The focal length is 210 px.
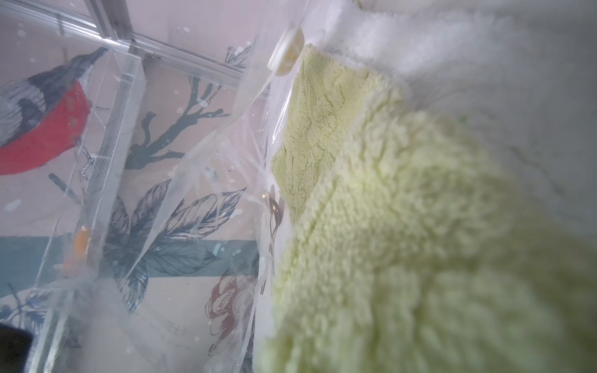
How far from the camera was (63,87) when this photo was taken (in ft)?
1.590

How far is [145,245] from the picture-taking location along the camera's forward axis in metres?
0.488

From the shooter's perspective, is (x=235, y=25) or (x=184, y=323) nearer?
(x=184, y=323)

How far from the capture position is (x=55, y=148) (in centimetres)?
45.8

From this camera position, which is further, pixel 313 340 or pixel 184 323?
pixel 184 323

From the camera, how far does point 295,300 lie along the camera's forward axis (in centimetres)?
8.7

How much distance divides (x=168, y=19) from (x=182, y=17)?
3.8 centimetres

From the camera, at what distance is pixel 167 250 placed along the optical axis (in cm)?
50.4

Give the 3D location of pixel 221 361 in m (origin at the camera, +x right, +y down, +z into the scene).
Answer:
(-0.190, 0.399, 0.504)

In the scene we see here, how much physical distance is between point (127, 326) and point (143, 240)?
0.168 metres

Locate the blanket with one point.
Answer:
(404,242)

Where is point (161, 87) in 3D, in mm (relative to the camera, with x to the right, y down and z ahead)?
(-382, -251, 578)

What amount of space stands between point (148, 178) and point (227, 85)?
345mm

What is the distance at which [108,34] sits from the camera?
1.658 ft

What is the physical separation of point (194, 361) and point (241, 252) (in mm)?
242

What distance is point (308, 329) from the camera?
7.0 cm

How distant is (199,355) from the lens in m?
0.487
